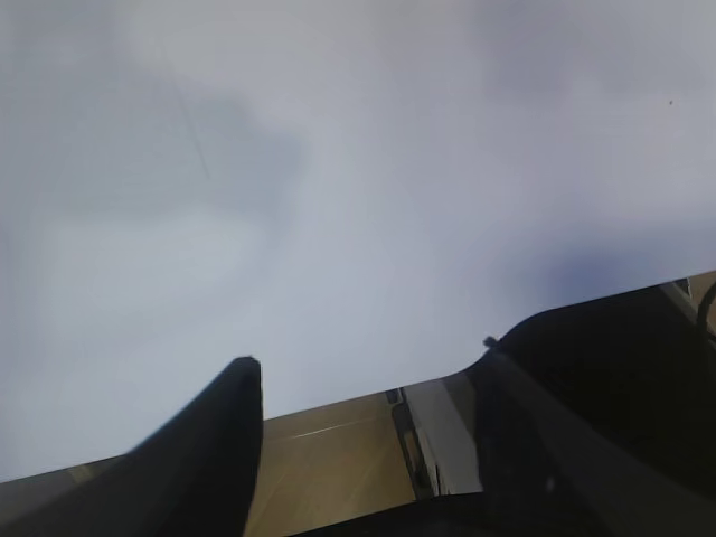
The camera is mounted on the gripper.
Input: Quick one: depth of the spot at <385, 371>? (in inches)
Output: I'd estimate 12.6 inches.
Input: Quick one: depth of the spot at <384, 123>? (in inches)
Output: I'd estimate 11.6 inches.
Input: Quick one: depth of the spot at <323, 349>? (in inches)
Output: I'd estimate 12.5 inches.
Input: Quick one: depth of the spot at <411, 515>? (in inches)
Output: I'd estimate 14.0 inches.
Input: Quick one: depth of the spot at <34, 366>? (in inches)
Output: I'd estimate 12.5 inches.
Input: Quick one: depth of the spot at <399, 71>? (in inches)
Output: I'd estimate 11.5 inches.
